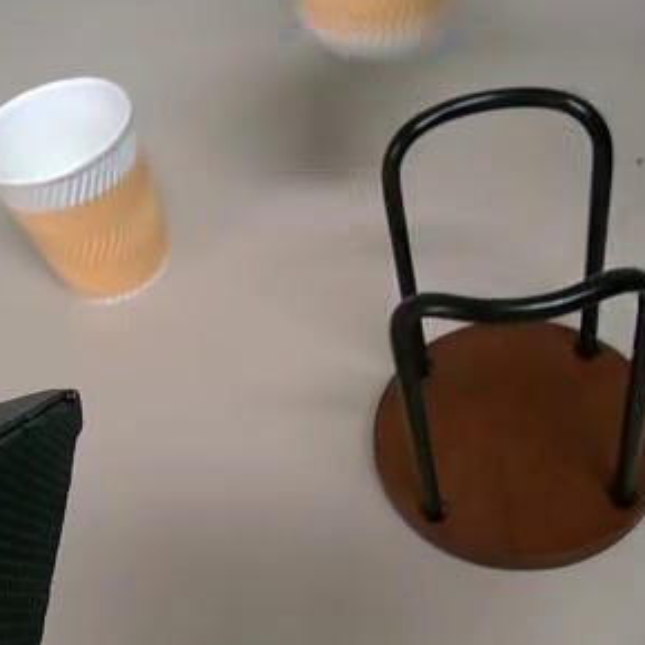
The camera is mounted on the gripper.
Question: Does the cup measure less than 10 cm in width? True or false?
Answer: True

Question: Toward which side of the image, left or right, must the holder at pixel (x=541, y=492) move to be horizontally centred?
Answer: Left

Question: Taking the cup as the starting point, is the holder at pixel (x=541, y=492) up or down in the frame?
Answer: Down

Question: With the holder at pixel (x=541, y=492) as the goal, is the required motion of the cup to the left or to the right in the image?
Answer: Right

